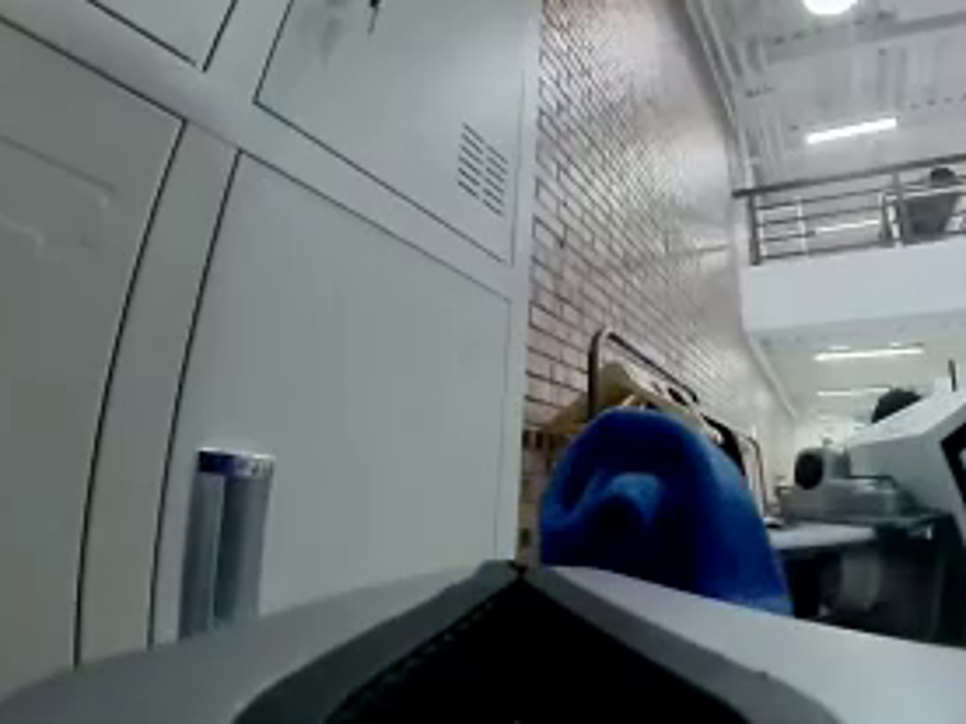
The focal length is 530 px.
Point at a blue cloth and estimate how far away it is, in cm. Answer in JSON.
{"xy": [656, 505], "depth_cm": 14.5}
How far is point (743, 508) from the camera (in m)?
0.146
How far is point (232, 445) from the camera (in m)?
0.227
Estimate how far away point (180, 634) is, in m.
0.188
